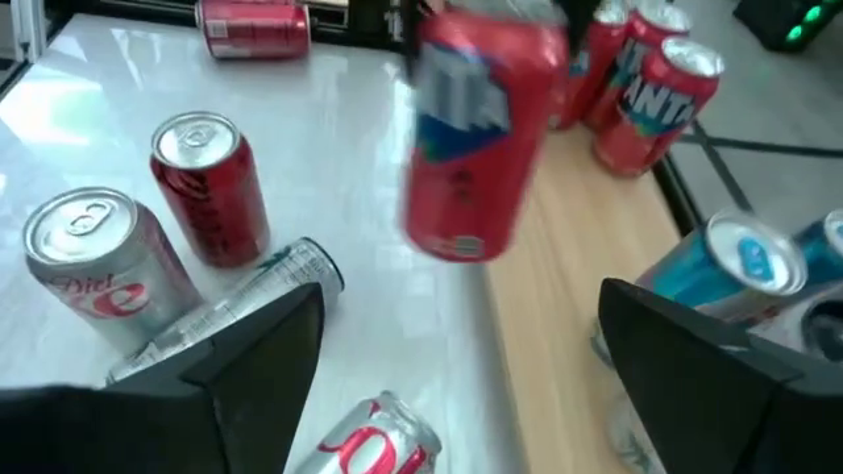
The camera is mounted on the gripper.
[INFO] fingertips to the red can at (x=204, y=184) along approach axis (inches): 7
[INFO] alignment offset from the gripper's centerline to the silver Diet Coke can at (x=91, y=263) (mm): left by 184 / down by 36
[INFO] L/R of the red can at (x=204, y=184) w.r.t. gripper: left
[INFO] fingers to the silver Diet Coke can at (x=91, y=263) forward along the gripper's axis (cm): 11
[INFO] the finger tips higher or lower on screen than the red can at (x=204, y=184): lower
